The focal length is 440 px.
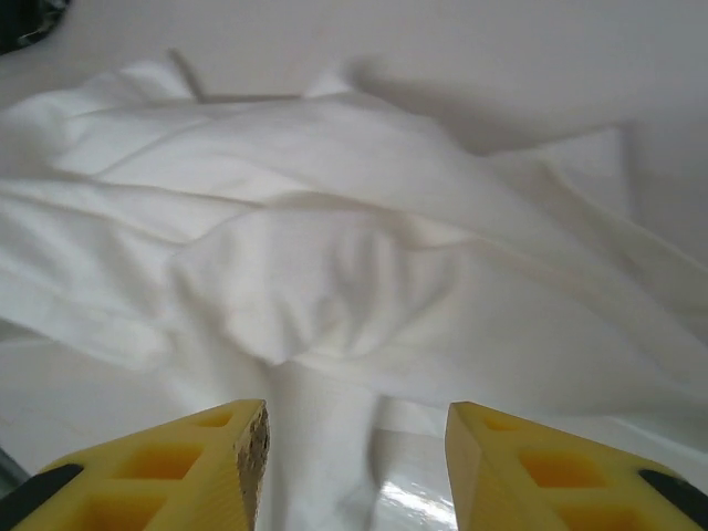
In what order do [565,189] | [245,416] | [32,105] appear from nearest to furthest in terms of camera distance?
[245,416], [565,189], [32,105]

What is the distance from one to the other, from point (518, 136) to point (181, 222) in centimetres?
17.4

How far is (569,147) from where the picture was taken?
17.4 cm

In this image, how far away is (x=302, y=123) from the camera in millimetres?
201

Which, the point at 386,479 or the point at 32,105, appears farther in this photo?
the point at 32,105

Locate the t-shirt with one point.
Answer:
(333,254)

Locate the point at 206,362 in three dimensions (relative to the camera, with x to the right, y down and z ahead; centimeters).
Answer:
(-8.1, 5.4, 24.1)

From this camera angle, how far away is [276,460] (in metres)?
0.226

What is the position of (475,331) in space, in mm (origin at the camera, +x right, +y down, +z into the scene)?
(51, 27, 181)

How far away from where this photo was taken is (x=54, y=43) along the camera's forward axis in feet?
1.389

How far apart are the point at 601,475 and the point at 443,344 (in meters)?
0.123

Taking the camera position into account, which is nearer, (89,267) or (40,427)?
(89,267)

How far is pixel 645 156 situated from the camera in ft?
0.526

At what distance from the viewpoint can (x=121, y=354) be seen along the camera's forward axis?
26.5 cm

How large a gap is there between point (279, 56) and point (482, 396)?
223mm

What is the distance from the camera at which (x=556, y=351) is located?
0.166 metres

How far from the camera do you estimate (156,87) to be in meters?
0.322

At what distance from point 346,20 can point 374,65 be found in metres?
0.038
